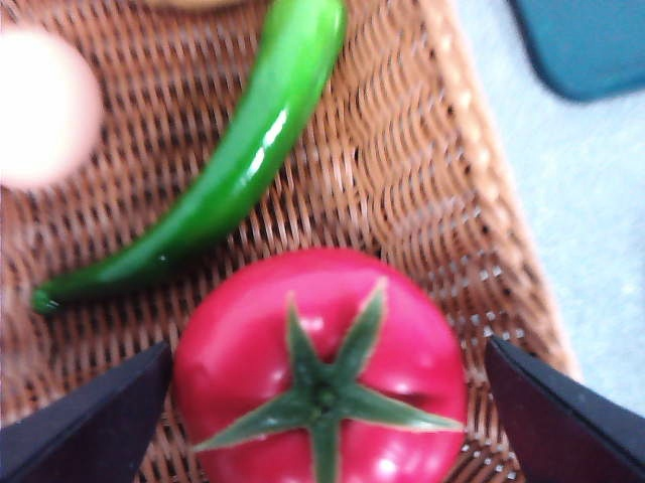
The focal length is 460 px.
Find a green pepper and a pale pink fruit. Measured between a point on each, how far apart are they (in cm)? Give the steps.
Green pepper: pixel (242, 152), depth ≈ 16.7 cm
Pale pink fruit: pixel (39, 107), depth ≈ 15.1 cm
Gap across the image ≈ 6.4 cm
Depth gap = 16.7 - 15.1 = 1.6 cm
Distance = √(gap across the image² + depth gap²) = √(6.4² + 1.6²) = 6.6 cm
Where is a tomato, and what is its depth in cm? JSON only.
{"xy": [323, 363], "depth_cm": 11.2}
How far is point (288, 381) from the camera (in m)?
0.112
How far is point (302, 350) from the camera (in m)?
0.112
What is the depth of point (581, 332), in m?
0.206
